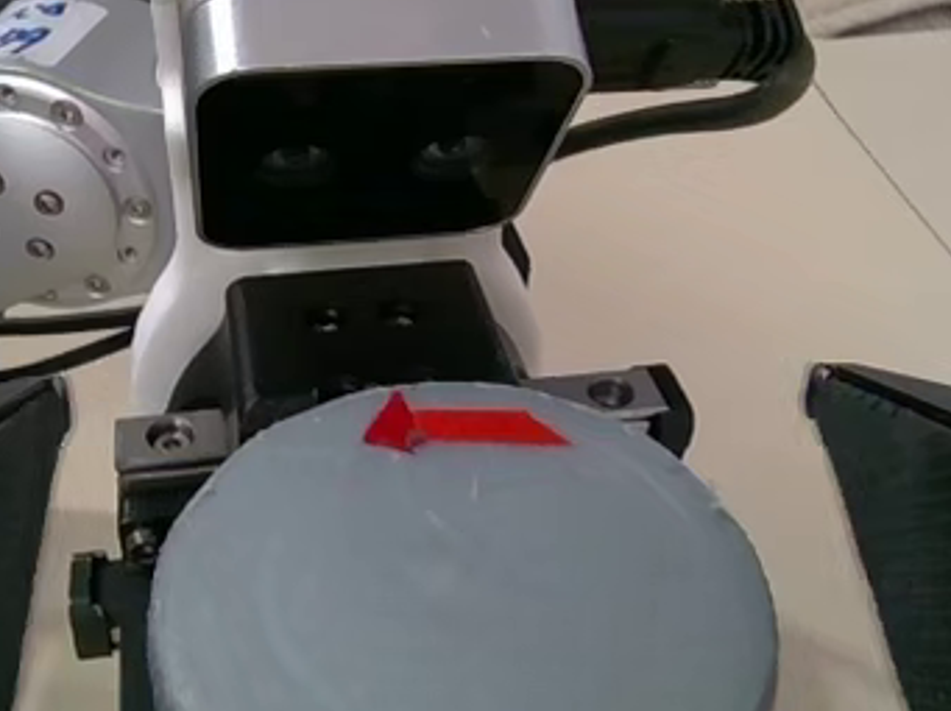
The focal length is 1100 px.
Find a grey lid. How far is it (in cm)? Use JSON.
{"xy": [467, 676], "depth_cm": 7.1}
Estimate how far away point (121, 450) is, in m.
0.14
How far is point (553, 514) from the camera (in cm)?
8.1
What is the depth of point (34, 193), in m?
0.21
